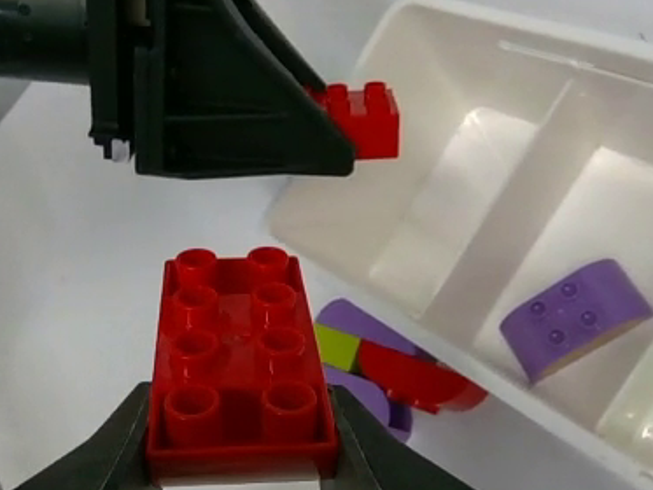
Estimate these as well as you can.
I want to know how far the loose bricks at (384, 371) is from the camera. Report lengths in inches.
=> I'd estimate 14.0 in.
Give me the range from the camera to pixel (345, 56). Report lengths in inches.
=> Pixel (345, 56) sits about 18.9 in away.
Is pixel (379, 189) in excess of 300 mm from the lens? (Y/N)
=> Y
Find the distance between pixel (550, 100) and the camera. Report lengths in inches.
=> 14.0 in, roughly.
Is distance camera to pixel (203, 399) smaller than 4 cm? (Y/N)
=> N
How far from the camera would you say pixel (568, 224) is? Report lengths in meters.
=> The camera is 0.364 m from pixel (568, 224).
